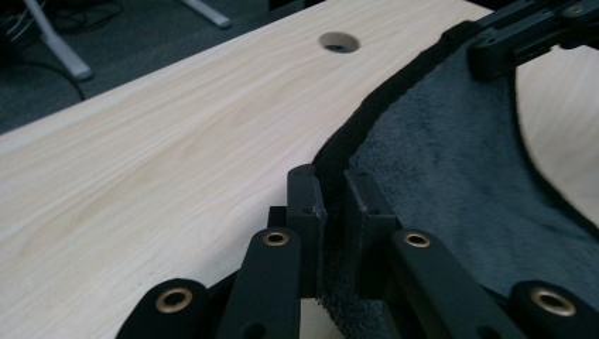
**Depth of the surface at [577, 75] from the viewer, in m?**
0.355 m.

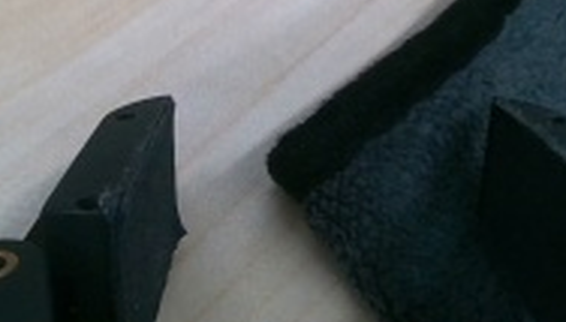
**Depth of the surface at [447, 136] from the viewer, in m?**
0.101 m.

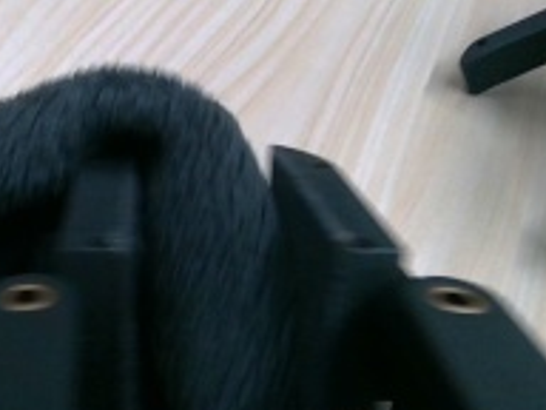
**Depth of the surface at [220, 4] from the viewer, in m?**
0.271 m.

